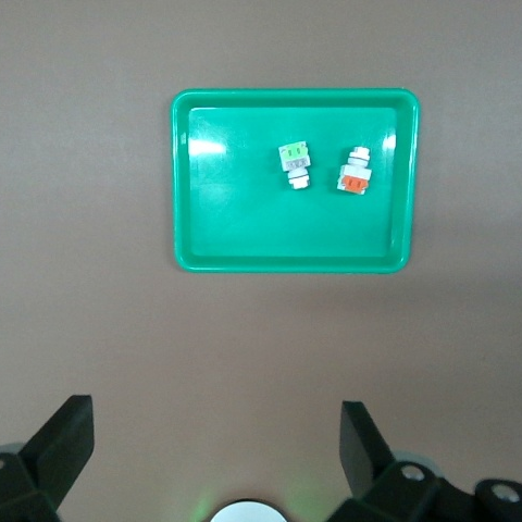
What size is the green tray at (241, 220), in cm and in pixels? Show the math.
Real size ≈ 33.6 cm
Edge pixels: (173, 180), (413, 180)
Size in pixels = 413 − 173 = 240 px
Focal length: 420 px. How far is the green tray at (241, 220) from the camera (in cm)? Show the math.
Distance from the camera = focal length × real size ÷ size in pixels = 420 × 33.6 ÷ 240 = 58.8 cm
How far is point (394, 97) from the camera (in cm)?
56.3
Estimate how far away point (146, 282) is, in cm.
64.4
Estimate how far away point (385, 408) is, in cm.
67.7
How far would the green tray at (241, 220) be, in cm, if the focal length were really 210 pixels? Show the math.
Distance from the camera = focal length × real size ÷ size in pixels = 210 × 33.6 ÷ 240 = 29.4 cm
